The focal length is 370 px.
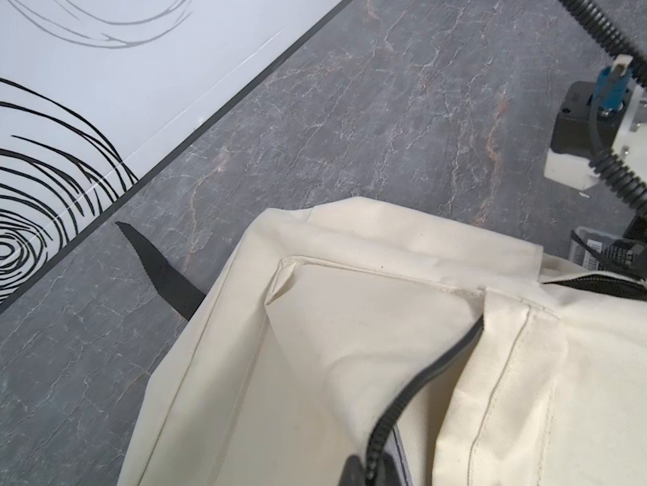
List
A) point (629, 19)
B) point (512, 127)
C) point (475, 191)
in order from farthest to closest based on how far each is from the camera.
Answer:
point (629, 19), point (512, 127), point (475, 191)

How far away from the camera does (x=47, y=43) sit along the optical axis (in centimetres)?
38.3

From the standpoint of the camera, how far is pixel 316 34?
50.7cm

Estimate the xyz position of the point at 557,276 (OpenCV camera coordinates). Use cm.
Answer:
(13.6, 1.8, 19.7)

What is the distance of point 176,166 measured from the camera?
17.68 inches

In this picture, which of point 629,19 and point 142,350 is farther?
point 629,19

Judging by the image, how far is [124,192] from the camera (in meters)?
0.473

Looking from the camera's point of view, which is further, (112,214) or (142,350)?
(112,214)

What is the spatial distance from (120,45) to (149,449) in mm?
371

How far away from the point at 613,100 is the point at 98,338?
426 millimetres

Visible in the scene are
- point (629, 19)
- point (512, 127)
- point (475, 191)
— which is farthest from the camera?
point (629, 19)

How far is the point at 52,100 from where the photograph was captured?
0.405m

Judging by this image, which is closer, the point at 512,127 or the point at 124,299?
the point at 512,127

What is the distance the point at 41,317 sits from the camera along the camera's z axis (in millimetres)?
396

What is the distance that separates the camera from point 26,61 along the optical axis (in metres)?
0.380

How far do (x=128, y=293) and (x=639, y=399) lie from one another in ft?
1.315

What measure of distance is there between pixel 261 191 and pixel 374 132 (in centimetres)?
13.4

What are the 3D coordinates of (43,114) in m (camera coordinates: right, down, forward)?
(-0.268, -0.117, 0.405)

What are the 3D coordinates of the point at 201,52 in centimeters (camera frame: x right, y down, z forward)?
(-14.0, -21.0, 47.0)

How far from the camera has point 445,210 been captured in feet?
1.074

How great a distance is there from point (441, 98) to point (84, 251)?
16.07 inches

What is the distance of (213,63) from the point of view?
48.4 centimetres

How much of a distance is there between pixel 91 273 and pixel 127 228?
0.053 metres
